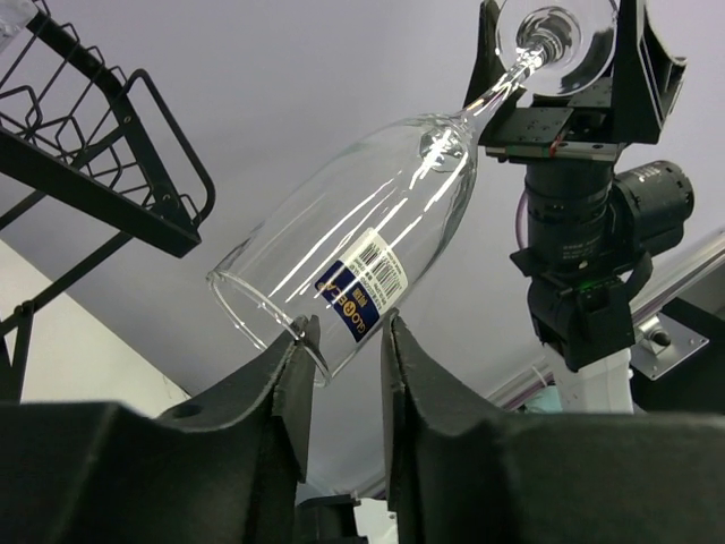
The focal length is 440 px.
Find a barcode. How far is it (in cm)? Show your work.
Location: (378, 265)
Endpoints: (365, 247), (397, 290)
Size in pixels = √((397 − 365)² + (290 − 247)²) = 54 px
Real size ≈ 1.7 cm
Distance from the camera = focal length × real size ÷ size in pixels = 440 × 1.7 ÷ 54 = 13.9 cm
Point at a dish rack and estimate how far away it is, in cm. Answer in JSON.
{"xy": [102, 152], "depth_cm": 38.0}
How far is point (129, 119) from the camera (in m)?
0.355
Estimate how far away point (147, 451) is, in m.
0.039
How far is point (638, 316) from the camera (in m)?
0.749
